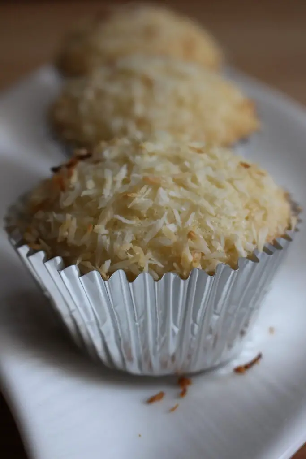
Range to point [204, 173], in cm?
17.6
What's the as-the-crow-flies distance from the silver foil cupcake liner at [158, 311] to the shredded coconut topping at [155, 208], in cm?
2.5
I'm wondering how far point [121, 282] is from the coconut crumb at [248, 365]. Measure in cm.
4.6
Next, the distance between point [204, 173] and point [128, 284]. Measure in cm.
3.5
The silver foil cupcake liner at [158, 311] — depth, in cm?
16.9
